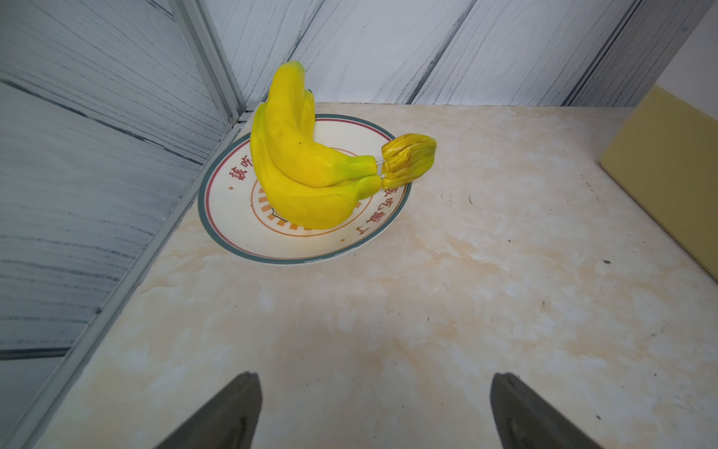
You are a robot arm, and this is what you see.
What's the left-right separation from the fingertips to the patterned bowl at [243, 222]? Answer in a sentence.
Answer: The left/right gap between the gripper fingers and the patterned bowl at [243, 222] measures 108 mm left.
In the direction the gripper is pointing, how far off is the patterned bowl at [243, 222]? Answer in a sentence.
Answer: Looking down the gripper's axis, the fingertips are behind the patterned bowl at [243, 222] by 139 mm.
